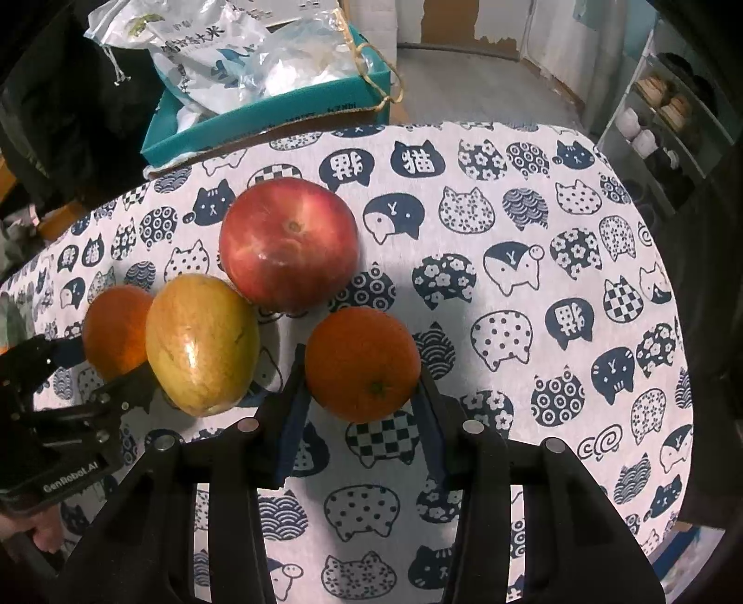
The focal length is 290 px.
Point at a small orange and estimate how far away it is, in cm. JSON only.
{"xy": [362, 359], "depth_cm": 9.4}
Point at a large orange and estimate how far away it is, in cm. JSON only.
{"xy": [114, 321], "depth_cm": 11.9}
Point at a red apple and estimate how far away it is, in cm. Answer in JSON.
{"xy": [290, 235], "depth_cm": 12.2}
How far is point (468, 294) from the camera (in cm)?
16.8
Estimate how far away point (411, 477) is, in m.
0.13
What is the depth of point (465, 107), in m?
0.79
